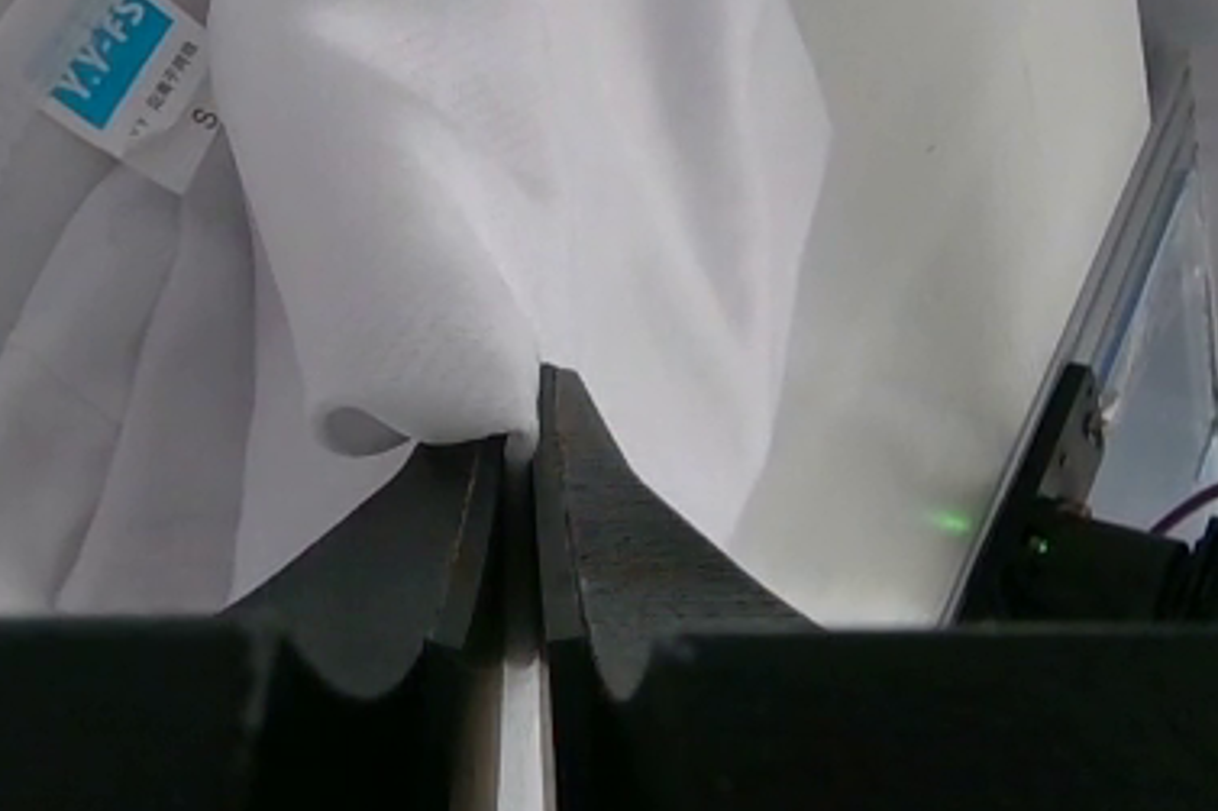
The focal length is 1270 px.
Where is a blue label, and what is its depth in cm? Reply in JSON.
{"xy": [134, 24], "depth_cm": 19.1}
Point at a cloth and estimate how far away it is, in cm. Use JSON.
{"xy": [515, 82], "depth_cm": 19.9}
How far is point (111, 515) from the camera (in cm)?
18.9
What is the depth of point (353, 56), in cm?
16.5
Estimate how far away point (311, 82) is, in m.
0.158
